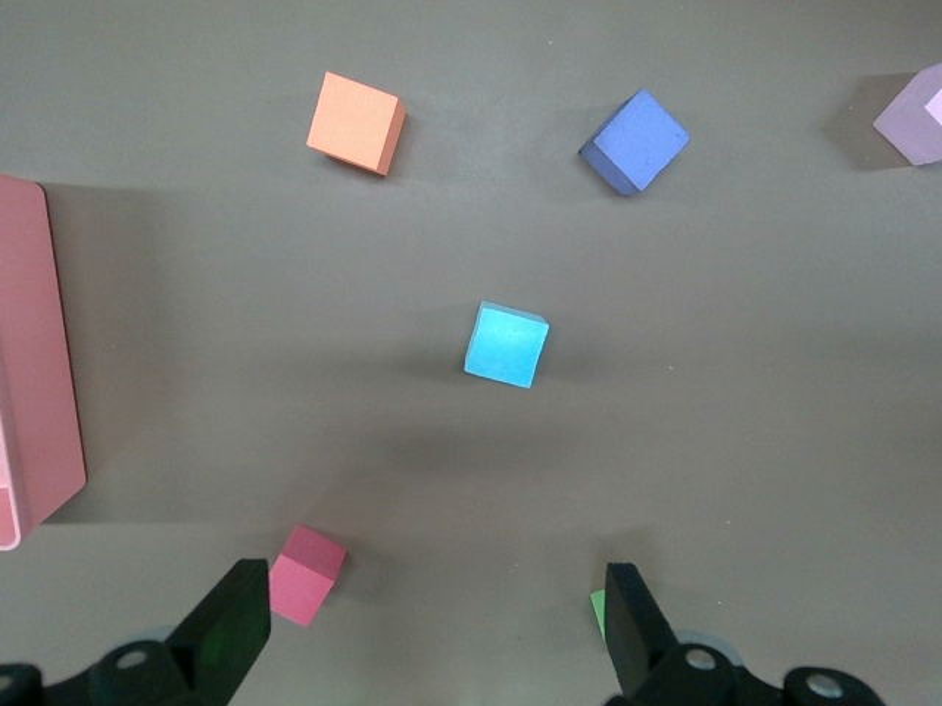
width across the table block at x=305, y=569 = 60 millimeters
